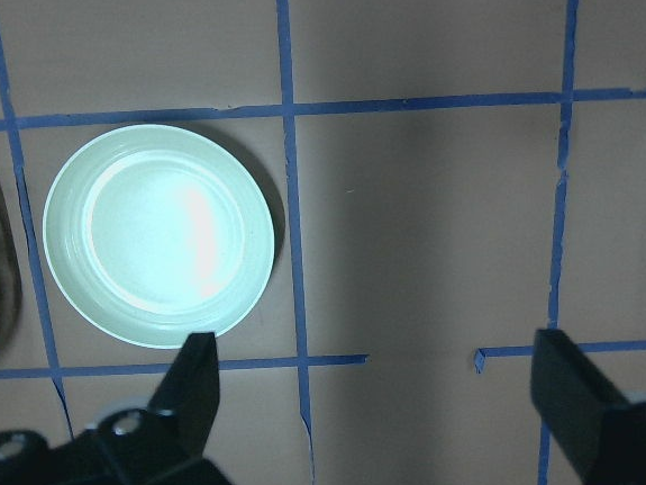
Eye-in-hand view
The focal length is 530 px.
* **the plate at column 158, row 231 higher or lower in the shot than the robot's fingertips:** higher
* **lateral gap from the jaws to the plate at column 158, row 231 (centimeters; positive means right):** -17.7
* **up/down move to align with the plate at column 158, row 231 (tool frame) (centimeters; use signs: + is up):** -3.8
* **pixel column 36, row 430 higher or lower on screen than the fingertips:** lower
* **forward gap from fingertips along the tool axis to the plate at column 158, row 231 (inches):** 12.1
